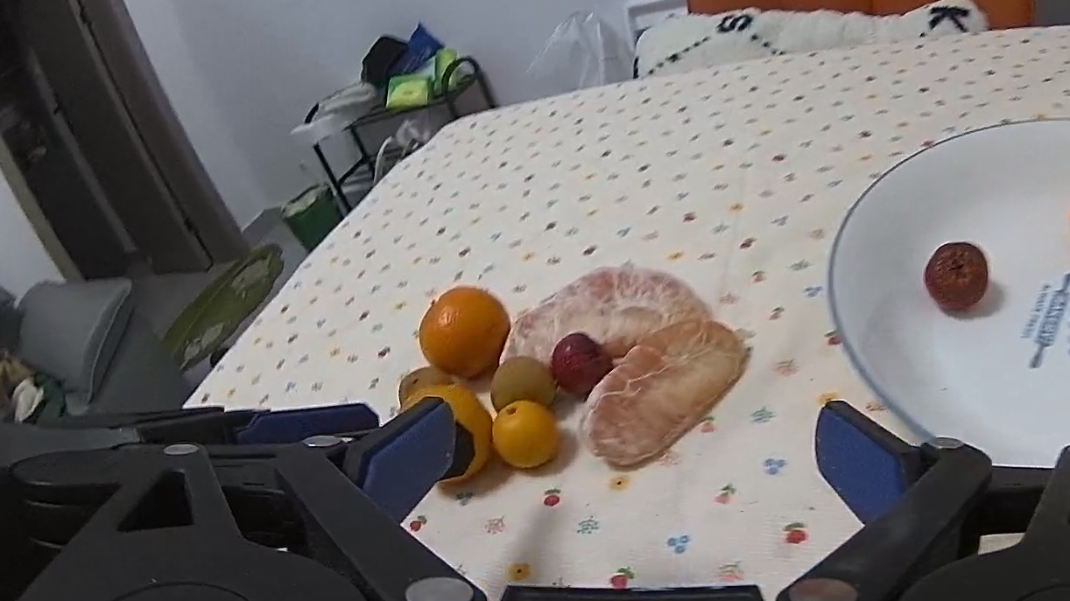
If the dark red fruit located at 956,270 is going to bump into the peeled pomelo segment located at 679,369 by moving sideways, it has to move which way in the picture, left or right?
Left
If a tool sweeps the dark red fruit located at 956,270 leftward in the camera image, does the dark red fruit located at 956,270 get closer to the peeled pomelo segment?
Yes
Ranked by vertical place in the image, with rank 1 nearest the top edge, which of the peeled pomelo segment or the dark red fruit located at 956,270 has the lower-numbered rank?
The dark red fruit
